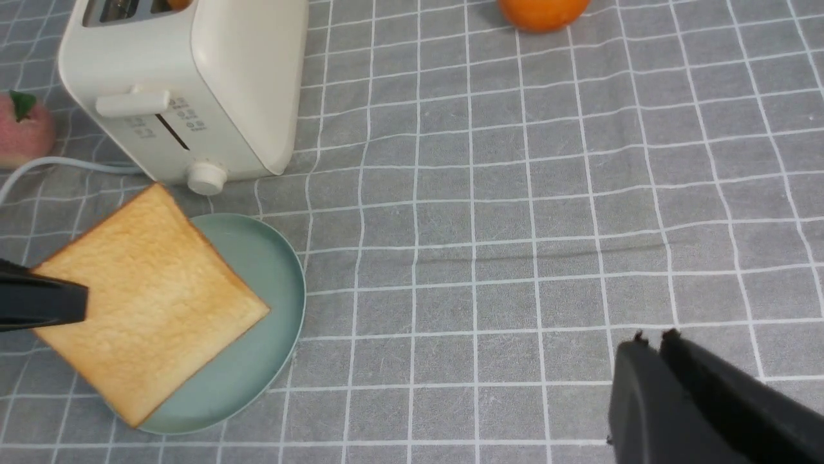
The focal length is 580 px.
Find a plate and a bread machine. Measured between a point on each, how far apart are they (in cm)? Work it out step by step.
Plate: pixel (233, 379), depth ≈ 46.3 cm
Bread machine: pixel (181, 71), depth ≈ 41.2 cm
Difference in the image plane ≈ 22.8 cm
Depth difference = 46.3 − 41.2 = 5.1 cm
Straight-line distance = √(difference in the image plane² + depth difference²) = √(22.8² + 5.1²) = 23.4 cm
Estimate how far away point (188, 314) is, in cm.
38.9
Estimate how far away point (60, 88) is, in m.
0.67
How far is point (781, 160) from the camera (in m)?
0.46
